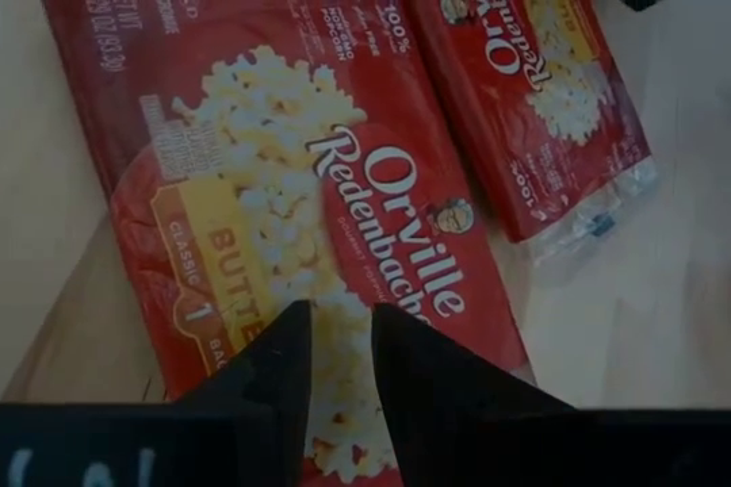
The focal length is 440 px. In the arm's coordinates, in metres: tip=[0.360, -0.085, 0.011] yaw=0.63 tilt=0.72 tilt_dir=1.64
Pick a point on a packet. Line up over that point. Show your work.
Packet: pixel (317, 257)
Where the gripper would land: (335, 325)
Offset right in the picture ≈ -0.005 m
Offset up in the picture ≈ 0.017 m
Picture right, in the arm's axes = (cos(yaw), sin(yaw)) = (cos(0.63), sin(0.63)) = (0.808, 0.589)
Picture up, in the arm's axes = (-sin(yaw), cos(yaw)) = (-0.589, 0.808)
Move = offset right × picture right + offset up × picture up = -0.005 × (0.808, 0.589) + 0.017 × (-0.589, 0.808) = (-0.014, 0.011) m
New position = tip + move = (0.360, -0.085) + (-0.014, 0.011) = (0.346, -0.074) m
Length of the move = √((-0.014)² + 0.011²) = 0.018 m
Lined up before moving (within 0.02 m)? 0.018 < 0.02, so yes
